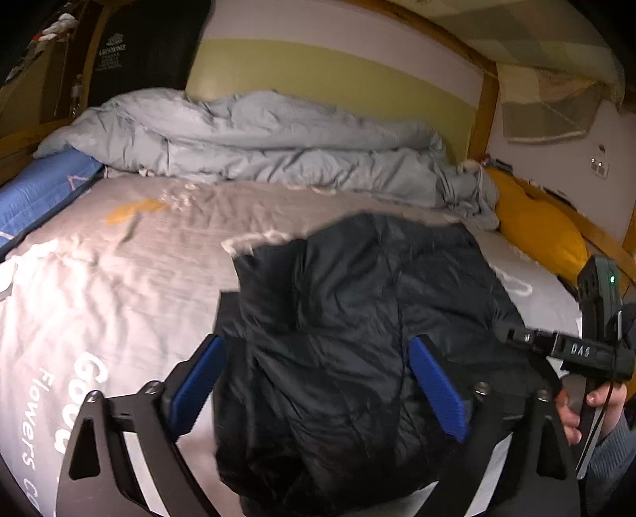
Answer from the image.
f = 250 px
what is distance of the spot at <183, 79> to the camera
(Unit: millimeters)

The camera is 647 mm from the spot at <183, 79>.

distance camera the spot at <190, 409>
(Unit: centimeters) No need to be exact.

Around 7 cm.

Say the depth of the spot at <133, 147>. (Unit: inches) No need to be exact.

Maybe 19 in.

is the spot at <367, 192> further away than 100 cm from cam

no

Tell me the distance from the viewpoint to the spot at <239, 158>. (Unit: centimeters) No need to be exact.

Somewhere near 55 cm.

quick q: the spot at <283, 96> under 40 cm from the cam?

no

